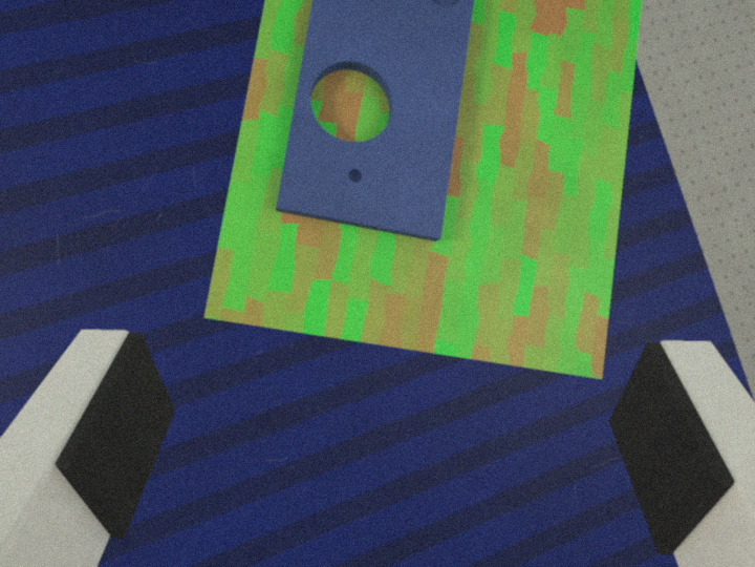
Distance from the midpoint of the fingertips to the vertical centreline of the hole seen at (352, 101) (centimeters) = 13.5
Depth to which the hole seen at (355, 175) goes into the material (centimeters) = 0.3
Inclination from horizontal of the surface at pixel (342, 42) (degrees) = 0
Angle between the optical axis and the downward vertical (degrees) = 12
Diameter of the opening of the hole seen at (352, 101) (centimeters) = 4.6
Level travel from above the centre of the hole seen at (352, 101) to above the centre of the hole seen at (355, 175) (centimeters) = 4.2
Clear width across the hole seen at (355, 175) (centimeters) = 0.7
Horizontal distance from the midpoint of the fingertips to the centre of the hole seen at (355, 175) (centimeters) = 9.3
